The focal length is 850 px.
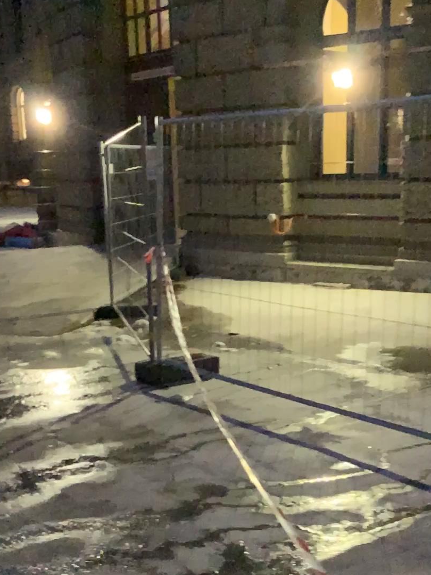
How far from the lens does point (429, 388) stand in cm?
466

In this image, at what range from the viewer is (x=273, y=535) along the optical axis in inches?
142

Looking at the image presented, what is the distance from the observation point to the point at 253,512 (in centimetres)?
387

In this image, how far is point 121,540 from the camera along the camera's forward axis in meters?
3.59

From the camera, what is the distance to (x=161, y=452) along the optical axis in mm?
4661
